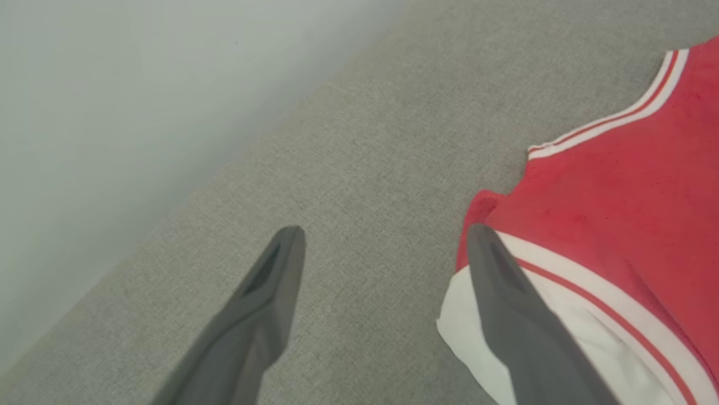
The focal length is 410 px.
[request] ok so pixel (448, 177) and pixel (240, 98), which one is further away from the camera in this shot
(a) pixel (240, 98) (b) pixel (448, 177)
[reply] a
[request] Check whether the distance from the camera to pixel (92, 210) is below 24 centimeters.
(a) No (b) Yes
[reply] a
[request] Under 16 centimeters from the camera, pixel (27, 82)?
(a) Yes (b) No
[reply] b
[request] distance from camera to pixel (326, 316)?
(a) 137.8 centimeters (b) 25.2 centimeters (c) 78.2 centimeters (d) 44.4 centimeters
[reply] b
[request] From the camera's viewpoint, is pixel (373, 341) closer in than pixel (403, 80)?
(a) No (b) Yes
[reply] b
